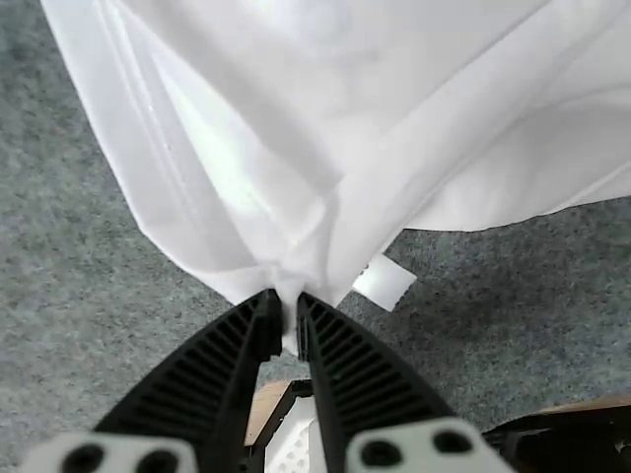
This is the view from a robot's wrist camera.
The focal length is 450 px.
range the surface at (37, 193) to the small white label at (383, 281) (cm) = 14
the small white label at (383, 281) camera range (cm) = 19
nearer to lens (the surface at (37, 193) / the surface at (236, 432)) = surface at (236, 432)
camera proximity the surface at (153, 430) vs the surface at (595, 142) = surface at (153, 430)
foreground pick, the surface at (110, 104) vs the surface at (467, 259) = surface at (110, 104)
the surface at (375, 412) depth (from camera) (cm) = 8
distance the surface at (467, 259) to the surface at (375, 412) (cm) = 12
